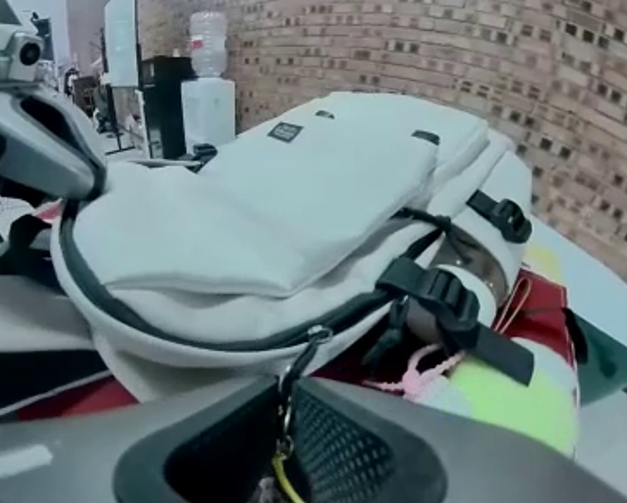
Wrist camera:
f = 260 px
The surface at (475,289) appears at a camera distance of 15.3 centimetres.
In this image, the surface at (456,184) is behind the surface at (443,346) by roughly 5.6 centimetres.
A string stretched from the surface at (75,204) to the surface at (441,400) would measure 24.3 centimetres.
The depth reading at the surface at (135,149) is 247.3 centimetres.
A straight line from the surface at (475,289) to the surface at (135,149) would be 336.7 centimetres long.
